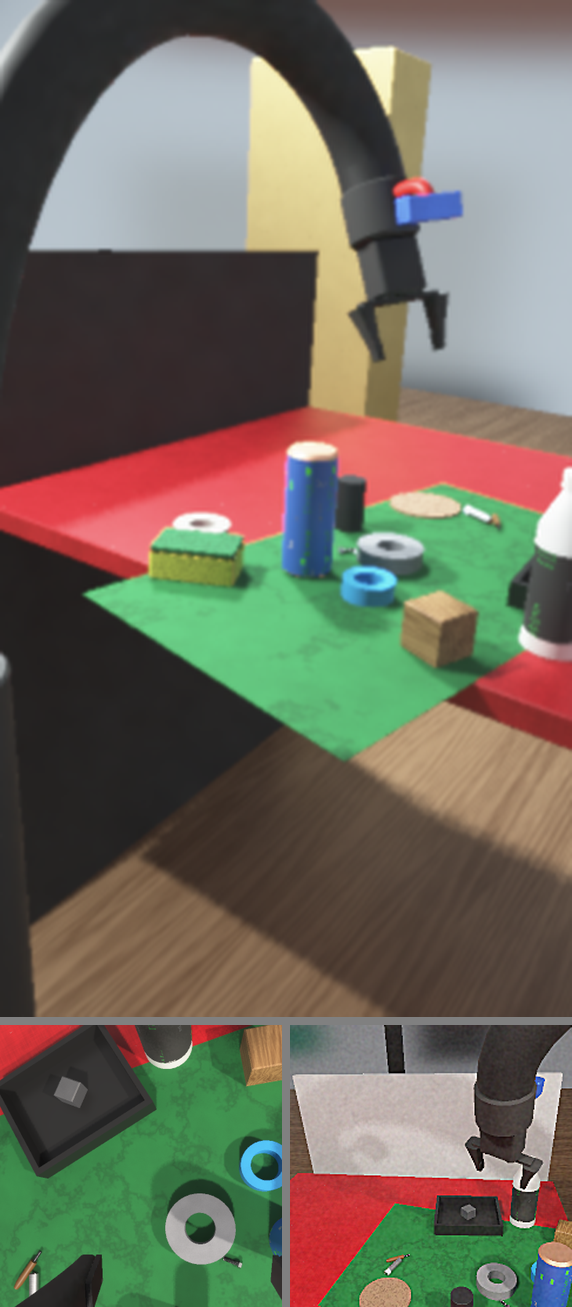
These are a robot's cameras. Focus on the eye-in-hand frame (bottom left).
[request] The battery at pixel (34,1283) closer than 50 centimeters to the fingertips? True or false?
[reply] True
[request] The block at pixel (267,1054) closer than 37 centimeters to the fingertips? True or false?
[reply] True
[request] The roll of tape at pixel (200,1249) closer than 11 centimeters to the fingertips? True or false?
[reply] False
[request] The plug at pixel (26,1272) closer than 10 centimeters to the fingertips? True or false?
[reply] False
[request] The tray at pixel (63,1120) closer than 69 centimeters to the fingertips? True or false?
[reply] True
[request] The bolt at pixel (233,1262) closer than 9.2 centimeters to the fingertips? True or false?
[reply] False
